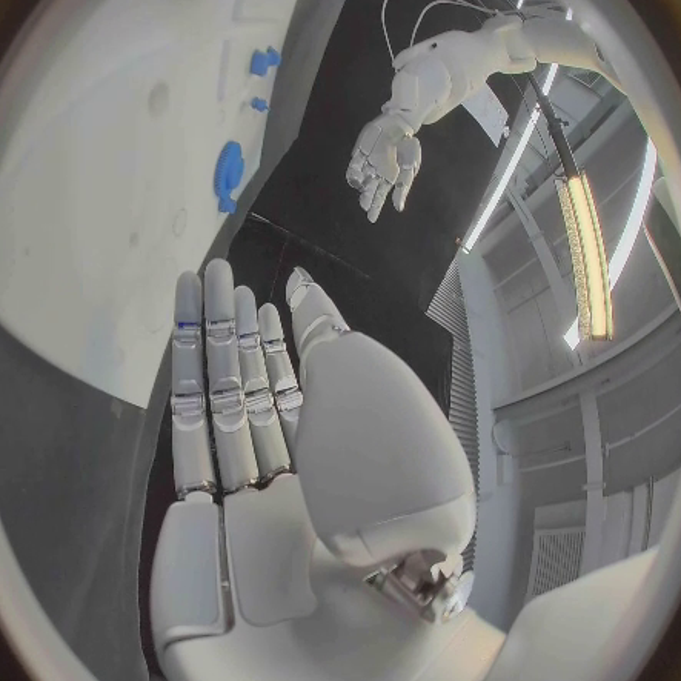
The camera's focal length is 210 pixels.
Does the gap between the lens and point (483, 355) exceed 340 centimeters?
No.
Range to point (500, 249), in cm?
225.4 centimeters.
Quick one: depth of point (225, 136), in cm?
17.7 centimeters.
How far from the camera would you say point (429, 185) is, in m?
0.882 meters.
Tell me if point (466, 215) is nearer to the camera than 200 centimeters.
Yes.
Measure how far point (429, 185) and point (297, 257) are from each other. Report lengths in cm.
72.4 centimeters.
